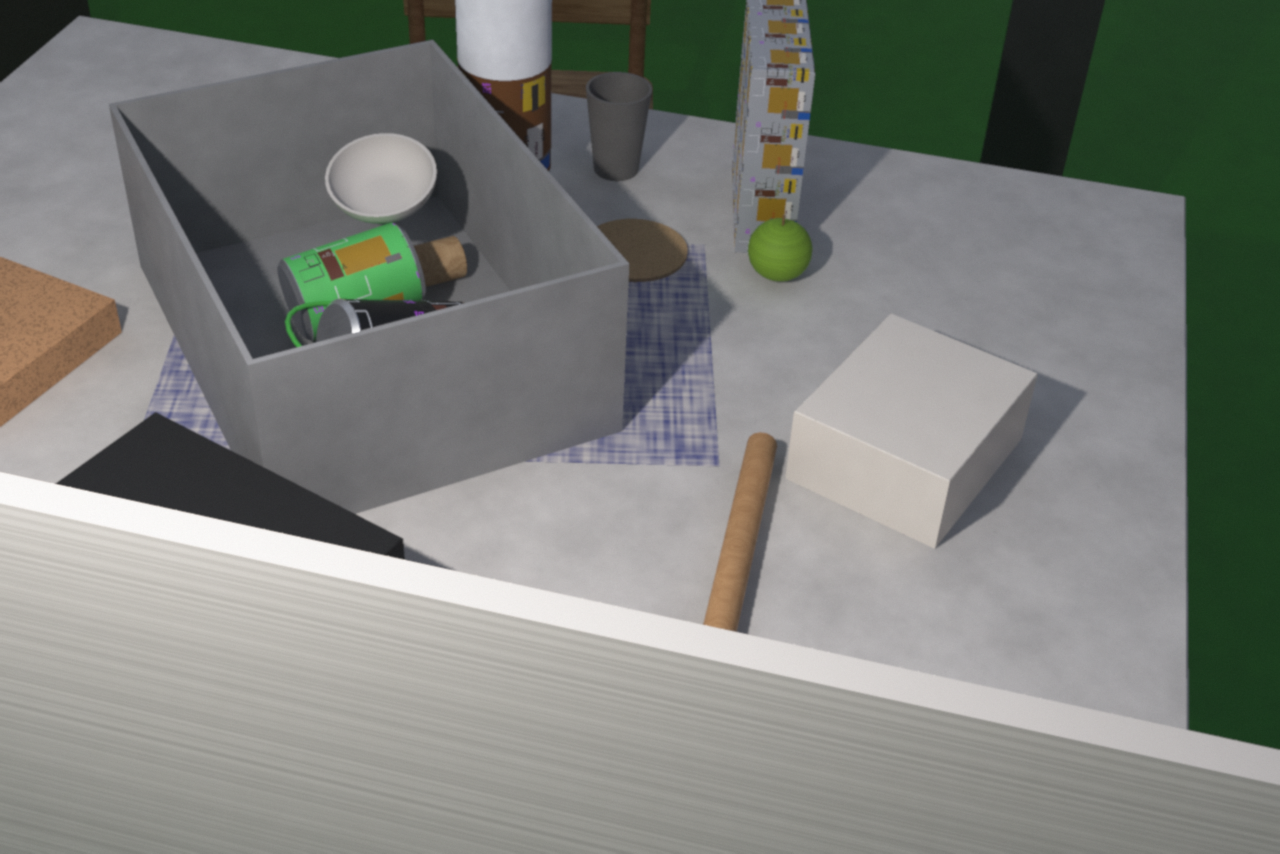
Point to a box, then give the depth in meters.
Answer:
(910, 428), 1.251 meters

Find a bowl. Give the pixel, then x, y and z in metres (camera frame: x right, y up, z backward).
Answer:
[381,178], at (-0.233, 0.224, -1.449)

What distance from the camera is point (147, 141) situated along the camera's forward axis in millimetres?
1420

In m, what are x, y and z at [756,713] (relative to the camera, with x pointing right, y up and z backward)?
(0.055, -0.135, -0.757)

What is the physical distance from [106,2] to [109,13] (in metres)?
0.06

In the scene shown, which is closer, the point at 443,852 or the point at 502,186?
the point at 443,852

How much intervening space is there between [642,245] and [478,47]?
0.24 metres

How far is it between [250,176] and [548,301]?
0.42 m

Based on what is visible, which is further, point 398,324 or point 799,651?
point 398,324

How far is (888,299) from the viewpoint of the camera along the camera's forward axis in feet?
4.94

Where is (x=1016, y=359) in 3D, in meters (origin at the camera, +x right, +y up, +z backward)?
(0.338, 0.061, -1.442)

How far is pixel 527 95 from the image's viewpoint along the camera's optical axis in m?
1.50

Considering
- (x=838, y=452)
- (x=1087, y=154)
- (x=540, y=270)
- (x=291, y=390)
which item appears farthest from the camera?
(x=1087, y=154)

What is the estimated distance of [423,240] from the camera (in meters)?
1.54

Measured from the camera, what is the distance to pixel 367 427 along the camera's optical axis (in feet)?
3.97

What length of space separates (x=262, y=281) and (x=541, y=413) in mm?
354

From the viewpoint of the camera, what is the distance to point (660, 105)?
367.6cm

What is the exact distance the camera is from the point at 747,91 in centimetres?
147.0

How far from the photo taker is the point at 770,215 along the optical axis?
60.03 inches
